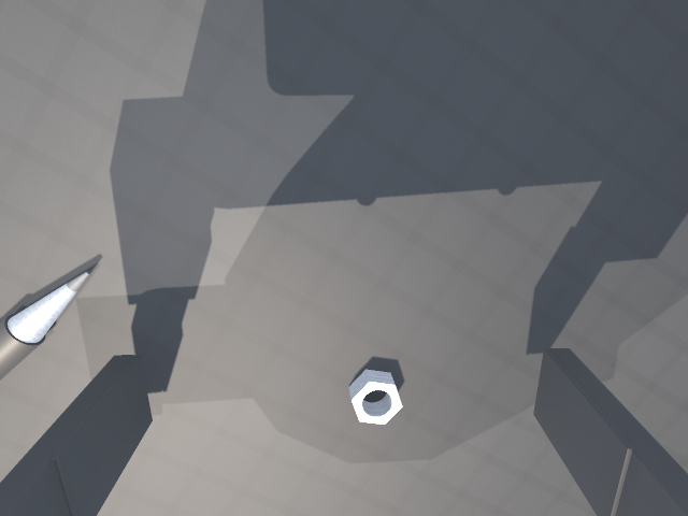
[request] Tell which is farther away: pixel (x=466, y=82) or pixel (x=682, y=304).
[reply] Pixel (x=682, y=304)
[request] Report the depth value at the nut near (x=377, y=407). Measure in cm.
[reply] 12.6 cm
[request] Work out how far pixel (x=84, y=224) is from the camera's viewpoint. Measure in cm.
[reply] 10.7 cm
[request] Report the point-to-point distance between pixel (x=426, y=281) and the nut near (x=377, y=407). Measure in cm.
[reply] 3.9 cm
